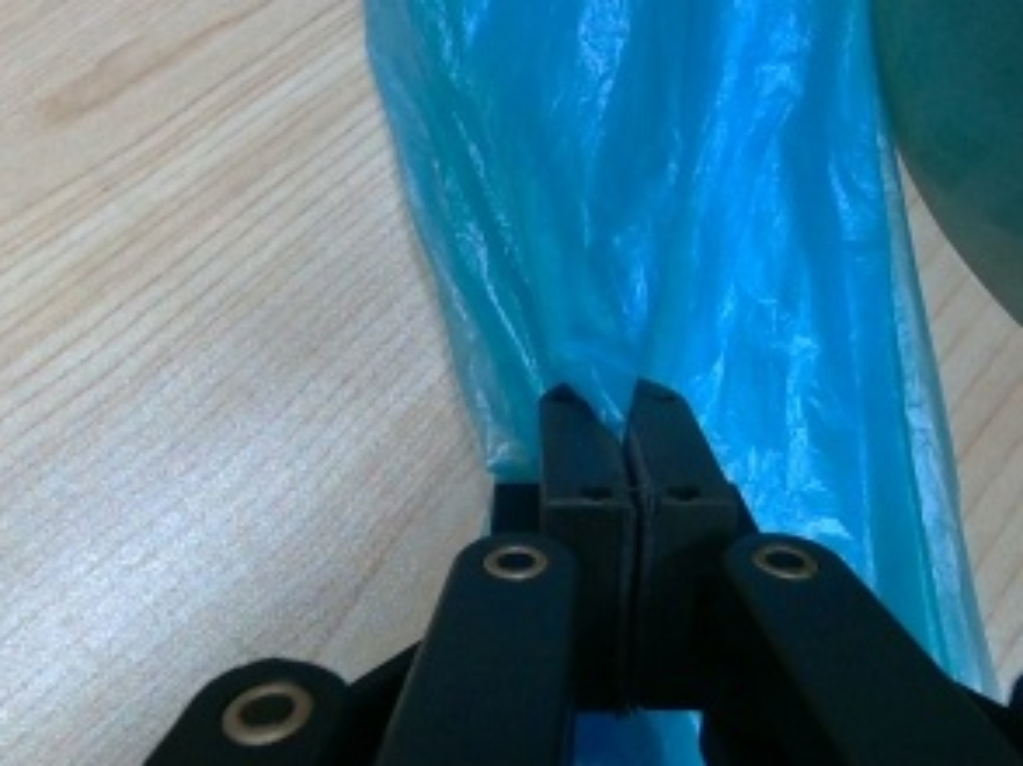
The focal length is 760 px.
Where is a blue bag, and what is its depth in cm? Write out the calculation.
Pixel: (645, 154)
Endpoints: (465, 386), (920, 300)
Size in the image = sqrt((920 - 465)^2 + (386 - 300)^2) = 463 px
True size ≈ 7.1 cm
Depth = focal length * true size / size in the image = 760 * 7.1 / 463 = 11.7 cm
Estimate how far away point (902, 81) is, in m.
0.115
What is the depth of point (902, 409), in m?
0.101
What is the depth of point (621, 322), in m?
0.104
